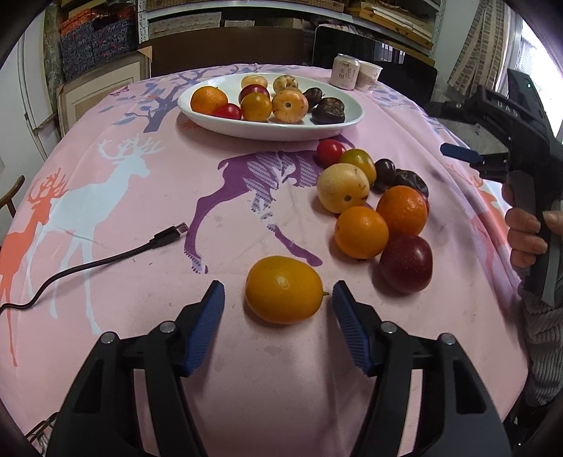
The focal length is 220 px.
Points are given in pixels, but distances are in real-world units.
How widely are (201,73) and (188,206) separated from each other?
1.582ft

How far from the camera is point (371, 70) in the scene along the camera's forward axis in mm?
396

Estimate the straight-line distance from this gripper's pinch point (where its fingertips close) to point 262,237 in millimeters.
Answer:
40

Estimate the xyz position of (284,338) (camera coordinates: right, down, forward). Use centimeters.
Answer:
(0.3, 6.0, 11.2)

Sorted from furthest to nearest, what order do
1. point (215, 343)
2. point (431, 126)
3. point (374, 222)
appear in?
1. point (431, 126)
2. point (374, 222)
3. point (215, 343)

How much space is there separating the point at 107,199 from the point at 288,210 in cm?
17.0

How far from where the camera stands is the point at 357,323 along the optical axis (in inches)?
2.93

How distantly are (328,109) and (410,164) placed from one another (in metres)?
0.132

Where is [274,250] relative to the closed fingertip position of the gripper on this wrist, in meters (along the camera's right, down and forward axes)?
(-0.002, -0.022, 0.017)

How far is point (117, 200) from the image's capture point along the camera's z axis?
157mm

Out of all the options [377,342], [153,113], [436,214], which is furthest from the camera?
[153,113]

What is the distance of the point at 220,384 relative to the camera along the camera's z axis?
9.2 cm

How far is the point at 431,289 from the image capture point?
0.445ft

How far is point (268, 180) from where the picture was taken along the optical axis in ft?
0.627

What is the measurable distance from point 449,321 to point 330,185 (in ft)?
0.473

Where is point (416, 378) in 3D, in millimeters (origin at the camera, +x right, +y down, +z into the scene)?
(89, 95, 94)

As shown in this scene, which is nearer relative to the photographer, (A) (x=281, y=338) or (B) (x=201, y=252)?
(A) (x=281, y=338)

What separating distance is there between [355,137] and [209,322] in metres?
0.279

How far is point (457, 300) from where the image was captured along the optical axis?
129mm

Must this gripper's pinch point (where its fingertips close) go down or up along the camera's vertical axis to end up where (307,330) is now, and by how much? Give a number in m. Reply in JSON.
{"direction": "down", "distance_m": 0.022}

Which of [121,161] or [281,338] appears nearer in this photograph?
[281,338]

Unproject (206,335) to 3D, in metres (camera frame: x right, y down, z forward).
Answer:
(-0.031, 0.045, 0.082)

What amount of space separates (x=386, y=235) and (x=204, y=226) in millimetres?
129

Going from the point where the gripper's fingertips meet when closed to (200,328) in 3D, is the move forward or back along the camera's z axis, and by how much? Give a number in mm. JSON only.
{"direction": "back", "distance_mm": 54}

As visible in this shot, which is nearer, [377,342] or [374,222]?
[377,342]

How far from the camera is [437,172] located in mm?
237

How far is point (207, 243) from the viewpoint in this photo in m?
0.145
